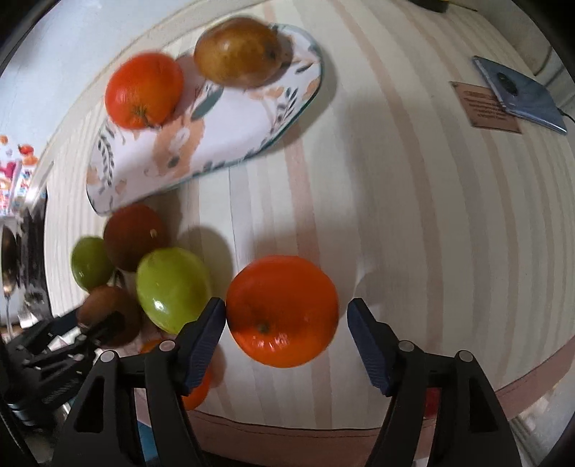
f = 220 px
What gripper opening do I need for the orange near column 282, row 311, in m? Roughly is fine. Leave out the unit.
0.06
